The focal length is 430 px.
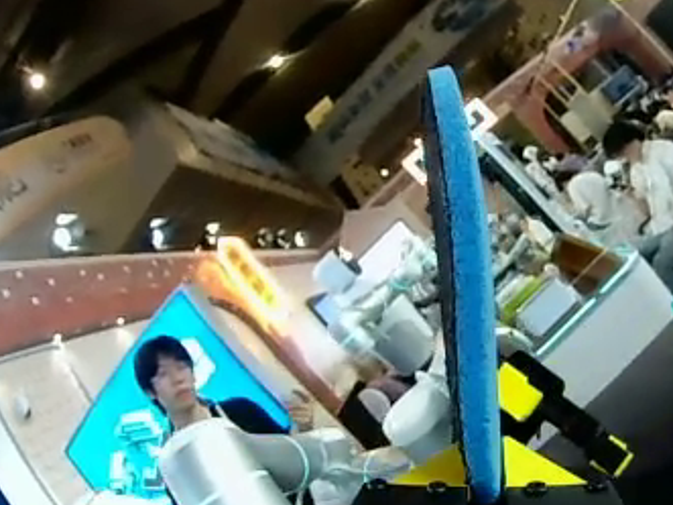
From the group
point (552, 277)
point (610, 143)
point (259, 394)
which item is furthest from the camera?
point (610, 143)

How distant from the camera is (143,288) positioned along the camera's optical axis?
4.011 meters

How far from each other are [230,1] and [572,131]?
5.434m

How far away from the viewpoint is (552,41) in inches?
218.92

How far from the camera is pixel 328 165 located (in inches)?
295.91

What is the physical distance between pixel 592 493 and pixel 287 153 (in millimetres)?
8147

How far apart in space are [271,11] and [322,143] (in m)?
2.655

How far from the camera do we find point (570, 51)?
17.900 ft

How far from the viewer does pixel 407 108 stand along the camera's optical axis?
6.917 m

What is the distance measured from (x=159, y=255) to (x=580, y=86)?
633.8 cm

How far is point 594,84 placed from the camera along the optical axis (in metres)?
5.385

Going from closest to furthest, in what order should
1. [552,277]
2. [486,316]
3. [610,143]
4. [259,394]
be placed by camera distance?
[486,316]
[552,277]
[259,394]
[610,143]

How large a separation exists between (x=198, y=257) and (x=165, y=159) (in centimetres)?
125.0

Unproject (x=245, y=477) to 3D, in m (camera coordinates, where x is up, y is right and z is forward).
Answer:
(-0.244, -0.122, 0.436)

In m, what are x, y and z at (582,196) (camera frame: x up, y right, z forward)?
(0.526, 2.102, 3.261)

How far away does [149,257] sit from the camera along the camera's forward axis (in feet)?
14.675

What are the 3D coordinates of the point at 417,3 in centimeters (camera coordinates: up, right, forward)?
(456.3, 111.0, 684.1)

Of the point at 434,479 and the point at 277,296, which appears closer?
the point at 434,479

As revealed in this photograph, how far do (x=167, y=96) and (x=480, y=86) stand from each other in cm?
499.8

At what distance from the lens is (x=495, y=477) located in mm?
79

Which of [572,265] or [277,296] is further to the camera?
[277,296]

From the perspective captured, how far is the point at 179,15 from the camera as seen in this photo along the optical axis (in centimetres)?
453.3

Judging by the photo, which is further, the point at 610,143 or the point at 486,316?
the point at 610,143
